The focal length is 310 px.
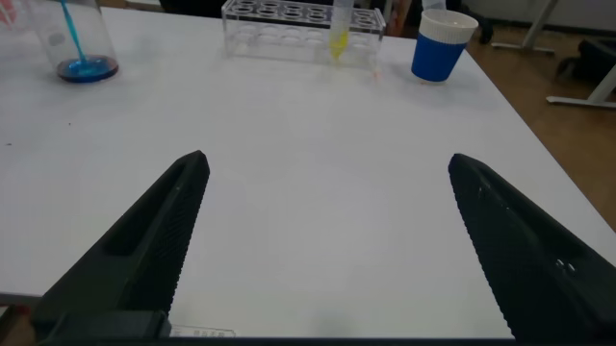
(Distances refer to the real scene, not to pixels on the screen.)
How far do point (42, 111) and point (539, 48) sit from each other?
11.220 feet

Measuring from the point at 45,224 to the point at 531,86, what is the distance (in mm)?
2708

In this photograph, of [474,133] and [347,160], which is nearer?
[347,160]

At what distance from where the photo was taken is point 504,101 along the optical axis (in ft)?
1.522

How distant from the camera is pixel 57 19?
0.354 m

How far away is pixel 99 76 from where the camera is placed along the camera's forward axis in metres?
0.410

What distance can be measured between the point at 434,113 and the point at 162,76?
38.3 centimetres

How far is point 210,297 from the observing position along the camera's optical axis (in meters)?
0.221

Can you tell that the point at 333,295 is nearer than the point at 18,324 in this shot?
Yes

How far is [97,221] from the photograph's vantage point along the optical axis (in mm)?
258

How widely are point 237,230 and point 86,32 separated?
0.323m

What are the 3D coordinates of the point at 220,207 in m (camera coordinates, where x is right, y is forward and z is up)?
(-0.076, 0.280, -0.028)

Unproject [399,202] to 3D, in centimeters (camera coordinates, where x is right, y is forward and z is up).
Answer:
(9.1, 30.2, -2.5)

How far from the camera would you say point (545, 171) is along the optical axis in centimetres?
35.5

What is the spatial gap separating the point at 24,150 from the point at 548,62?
3252 mm

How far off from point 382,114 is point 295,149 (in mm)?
140

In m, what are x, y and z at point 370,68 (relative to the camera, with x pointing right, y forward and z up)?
(0.105, 0.508, 0.176)

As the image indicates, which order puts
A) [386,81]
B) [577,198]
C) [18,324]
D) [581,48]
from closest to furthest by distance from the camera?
[577,198], [386,81], [18,324], [581,48]

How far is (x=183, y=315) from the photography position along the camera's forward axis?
0.690 feet

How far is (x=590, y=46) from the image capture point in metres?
2.138

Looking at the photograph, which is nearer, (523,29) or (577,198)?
(577,198)

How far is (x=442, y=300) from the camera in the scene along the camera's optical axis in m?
0.234

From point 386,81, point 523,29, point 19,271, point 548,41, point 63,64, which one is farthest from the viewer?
point 523,29
